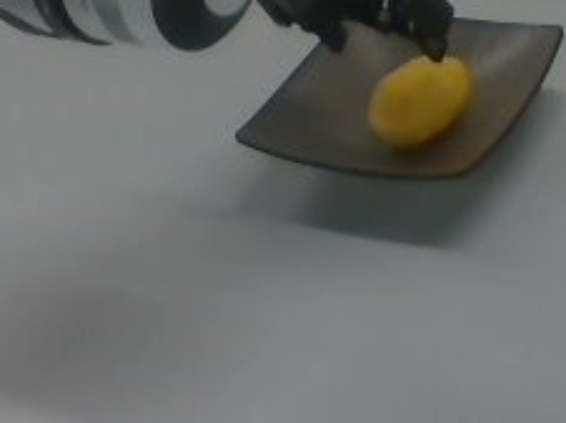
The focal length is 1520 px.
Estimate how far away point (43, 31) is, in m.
0.981
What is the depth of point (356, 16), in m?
1.106
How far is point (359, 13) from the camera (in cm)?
110.7
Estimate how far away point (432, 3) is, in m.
1.097
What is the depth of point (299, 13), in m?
1.082
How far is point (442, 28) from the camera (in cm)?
111.0
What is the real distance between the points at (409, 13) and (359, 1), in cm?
3.9
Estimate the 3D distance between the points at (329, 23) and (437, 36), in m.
0.118
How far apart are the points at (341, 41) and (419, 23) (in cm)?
12.9
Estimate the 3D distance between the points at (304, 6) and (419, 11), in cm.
8.3
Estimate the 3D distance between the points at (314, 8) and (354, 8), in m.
0.045
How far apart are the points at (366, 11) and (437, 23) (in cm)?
5.2
